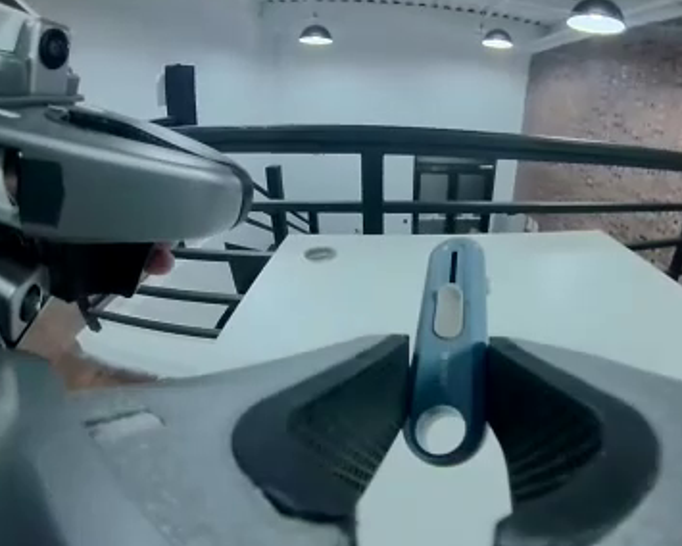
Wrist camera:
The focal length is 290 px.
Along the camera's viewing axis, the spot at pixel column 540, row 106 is 12.5 feet out.
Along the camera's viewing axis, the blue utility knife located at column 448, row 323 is 0.4 feet out.
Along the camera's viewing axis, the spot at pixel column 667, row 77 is 4.1 feet out.
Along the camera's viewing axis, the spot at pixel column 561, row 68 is 10.1 feet out.
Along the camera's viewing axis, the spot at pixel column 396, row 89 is 14.5 feet out.
